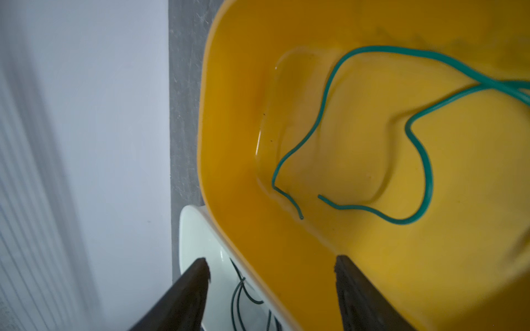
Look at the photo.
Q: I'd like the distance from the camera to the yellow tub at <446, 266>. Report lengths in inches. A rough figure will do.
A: 4 in
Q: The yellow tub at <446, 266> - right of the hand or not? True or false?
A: true
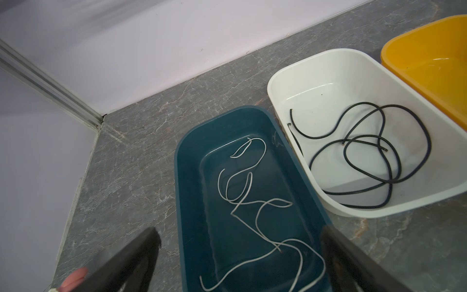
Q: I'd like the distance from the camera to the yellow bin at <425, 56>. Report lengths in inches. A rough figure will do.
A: 11 in
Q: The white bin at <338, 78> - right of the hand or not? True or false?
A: true
